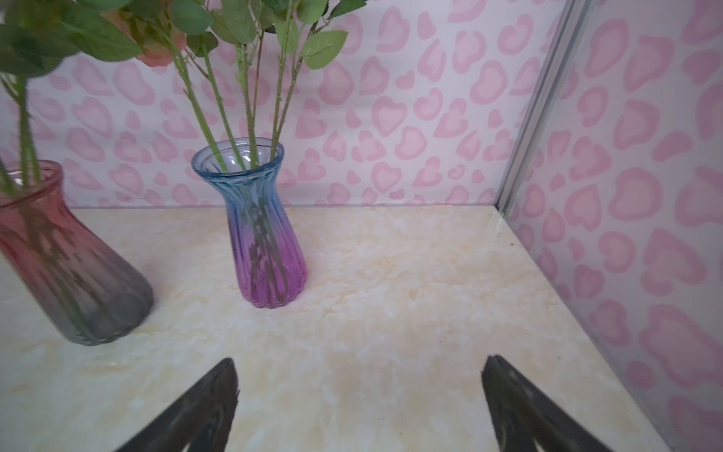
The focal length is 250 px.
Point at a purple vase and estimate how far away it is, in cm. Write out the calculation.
Location: (267, 251)
Edges: (239, 162), (293, 299)
Size in pixels = sqrt((293 - 239)^2 + (299 - 162)^2) = 147 px
Physical size: about 20.1 cm
Distance from the camera = focal length * physical size / size in pixels = 250 * 20.1 / 147 = 34.2 cm
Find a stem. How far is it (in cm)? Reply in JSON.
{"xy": [234, 146], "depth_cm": 31.9}
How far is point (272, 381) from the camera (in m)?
0.318
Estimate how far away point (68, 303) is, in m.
0.318
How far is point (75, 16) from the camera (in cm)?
20.4
